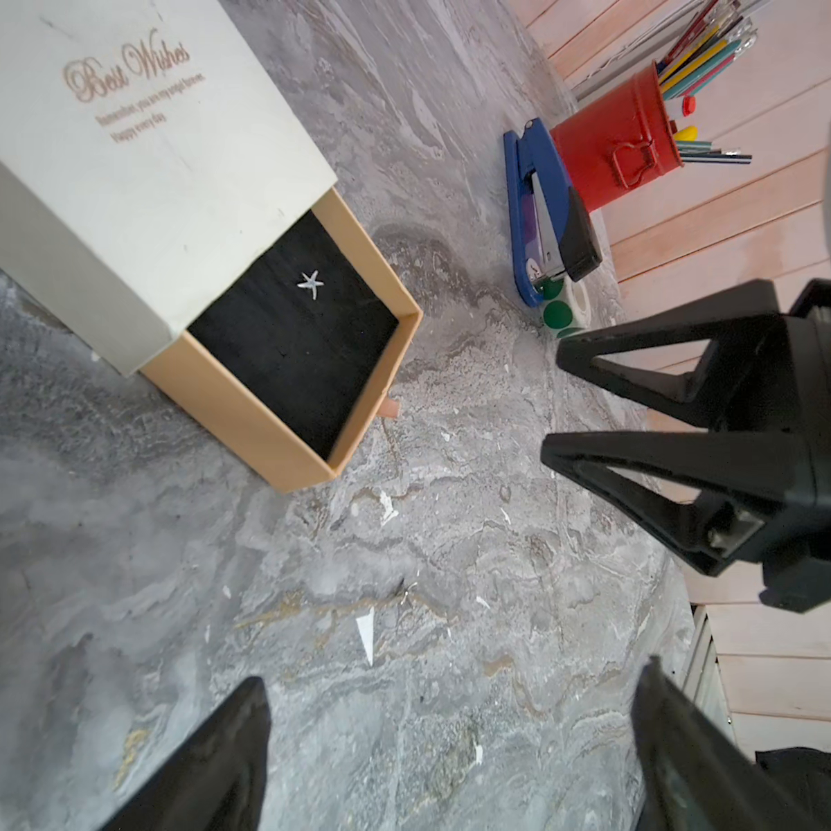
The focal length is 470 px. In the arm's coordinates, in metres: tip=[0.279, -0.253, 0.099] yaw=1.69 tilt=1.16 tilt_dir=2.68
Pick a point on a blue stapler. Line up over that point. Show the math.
Blue stapler: at (548, 208)
Going straight down, the gripper lands at: (235, 672)
Error right in the image ≈ 0.180 m
Error up in the image ≈ 0.302 m
Image right, in the arm's axes = (cos(yaw), sin(yaw)) = (cos(1.69), sin(1.69)) = (-0.119, 0.993)
Image up, in the arm's axes = (-sin(yaw), cos(yaw)) = (-0.993, -0.119)
Move = error right × image right + error up × image up = 0.180 × (-0.119, 0.993) + 0.302 × (-0.993, -0.119) = (-0.321, 0.143) m
Goal = tip + move = (0.279, -0.253) + (-0.321, 0.143) = (-0.042, -0.110) m
Length of the move = √((-0.321)² + 0.143²) = 0.351 m
Lined up already (within 0.02 m)? 0.351 ≥ 0.02, so no
